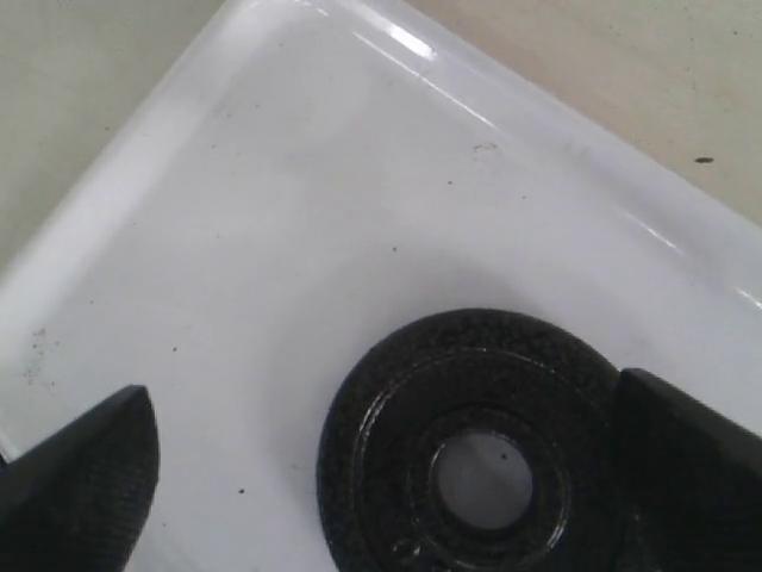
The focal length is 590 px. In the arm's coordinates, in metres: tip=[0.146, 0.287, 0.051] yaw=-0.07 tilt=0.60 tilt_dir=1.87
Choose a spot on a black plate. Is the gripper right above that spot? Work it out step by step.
Black plate: at (393, 430)
Going straight down, the gripper lands at: (418, 414)
Offset right in the image ≈ -0.007 m
Offset up in the image ≈ -0.004 m
Image right, in the arm's axes = (cos(yaw), sin(yaw)) = (cos(-0.07), sin(-0.07)) = (0.998, -0.070)
Image up, in the arm's axes = (-sin(yaw), cos(yaw)) = (0.070, 0.998)
Move = offset right × image right + offset up × image up = -0.007 × (0.998, -0.070) + (-0.004) × (0.070, 0.998) = (-0.007, -0.004) m
New position = tip + move = (0.146, 0.287) + (-0.007, -0.004) = (0.139, 0.283) m
Length of the move = √((-0.007)² + (-0.004)²) = 0.008 m
Lined up (within 0.02 m)? 0.008 < 0.02, so yes
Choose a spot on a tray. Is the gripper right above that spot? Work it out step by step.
Tray: at (238, 180)
Going straight down, the gripper lands at: (418, 414)
Offset right in the image ≈ -0.063 m
Offset up in the image ≈ 0.075 m
Image right, in the arm's axes = (cos(yaw), sin(yaw)) = (cos(-0.07), sin(-0.07)) = (0.998, -0.070)
Image up, in the arm's axes = (-sin(yaw), cos(yaw)) = (0.070, 0.998)
Move = offset right × image right + offset up × image up = -0.063 × (0.998, -0.070) + 0.075 × (0.070, 0.998) = (-0.058, 0.079) m
New position = tip + move = (0.146, 0.287) + (-0.058, 0.079) = (0.088, 0.366) m
Length of the move = √((-0.058)² + 0.079²) = 0.098 m
Lined up (within 0.02 m)? 0.098 ≥ 0.02, so no
